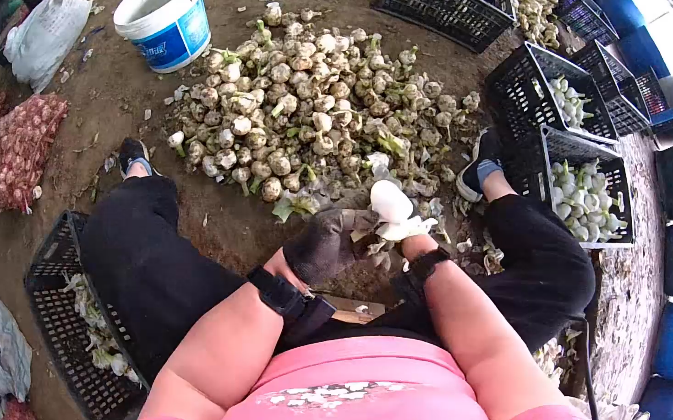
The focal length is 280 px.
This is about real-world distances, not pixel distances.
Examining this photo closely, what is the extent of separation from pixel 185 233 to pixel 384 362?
1.841 feet

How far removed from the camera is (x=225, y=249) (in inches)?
24.81

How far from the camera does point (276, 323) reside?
292 millimetres

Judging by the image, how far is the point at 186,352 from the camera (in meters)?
0.24

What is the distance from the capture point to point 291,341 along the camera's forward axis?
0.31m

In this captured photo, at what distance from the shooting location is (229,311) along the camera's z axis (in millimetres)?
277

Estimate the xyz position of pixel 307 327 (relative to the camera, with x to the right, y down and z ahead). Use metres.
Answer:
(-0.037, 0.139, 0.314)

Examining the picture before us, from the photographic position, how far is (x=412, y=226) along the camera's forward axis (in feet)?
0.98

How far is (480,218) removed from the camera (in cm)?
68.4

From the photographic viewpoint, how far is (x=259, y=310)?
0.28 meters

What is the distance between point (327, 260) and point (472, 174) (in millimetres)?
541

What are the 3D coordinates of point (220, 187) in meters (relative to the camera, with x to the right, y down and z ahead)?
(-0.278, -0.058, 0.637)

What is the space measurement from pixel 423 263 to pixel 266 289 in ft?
0.72

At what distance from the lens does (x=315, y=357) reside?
0.26 metres

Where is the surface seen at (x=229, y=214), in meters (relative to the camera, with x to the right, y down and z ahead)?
(-0.255, 0.006, 0.638)
